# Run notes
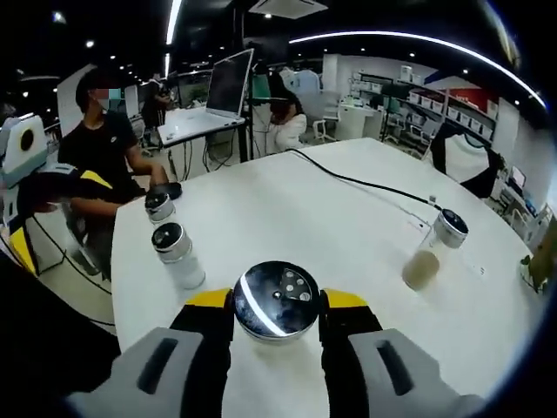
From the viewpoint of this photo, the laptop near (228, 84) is 0.5 m away.
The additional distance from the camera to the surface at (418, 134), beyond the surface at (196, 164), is 1.0 m.
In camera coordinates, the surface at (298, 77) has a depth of 2.8 m.
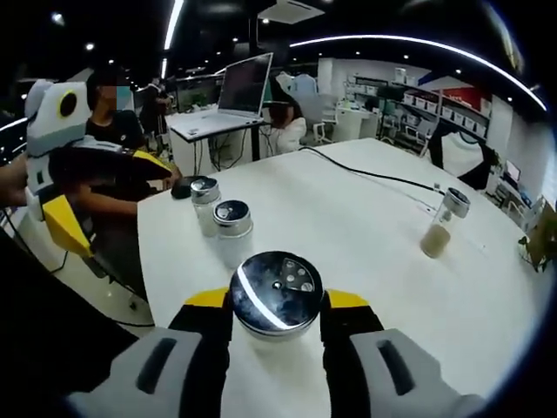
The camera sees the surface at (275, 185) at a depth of 0.4 m.
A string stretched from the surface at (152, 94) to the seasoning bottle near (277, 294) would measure 3.8 m.
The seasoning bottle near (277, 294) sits 0.1 m from the camera.
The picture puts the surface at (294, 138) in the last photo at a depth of 2.0 m.
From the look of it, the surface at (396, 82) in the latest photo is 3.1 m from the camera.
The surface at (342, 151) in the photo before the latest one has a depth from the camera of 0.7 m.
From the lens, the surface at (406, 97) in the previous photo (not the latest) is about 2.2 m away.
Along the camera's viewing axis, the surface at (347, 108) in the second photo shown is 3.0 m out.
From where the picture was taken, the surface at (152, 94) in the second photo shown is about 2.3 m away.
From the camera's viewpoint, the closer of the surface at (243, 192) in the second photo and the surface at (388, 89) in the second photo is the surface at (243, 192) in the second photo.
